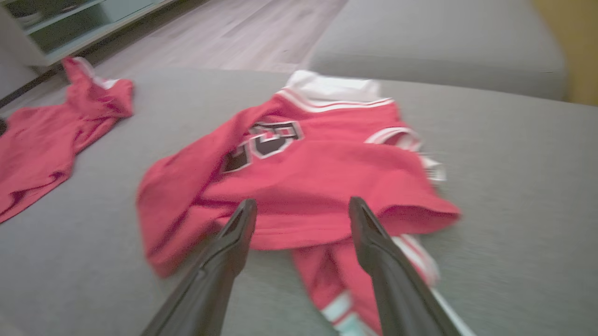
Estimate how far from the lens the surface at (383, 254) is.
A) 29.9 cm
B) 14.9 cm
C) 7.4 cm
C
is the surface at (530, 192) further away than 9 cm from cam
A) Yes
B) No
A
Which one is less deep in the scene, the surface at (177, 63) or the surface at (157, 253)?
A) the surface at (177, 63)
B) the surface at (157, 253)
B
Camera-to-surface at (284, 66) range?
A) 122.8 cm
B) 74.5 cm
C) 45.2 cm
A
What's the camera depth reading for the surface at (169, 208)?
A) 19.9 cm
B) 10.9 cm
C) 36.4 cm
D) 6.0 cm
A
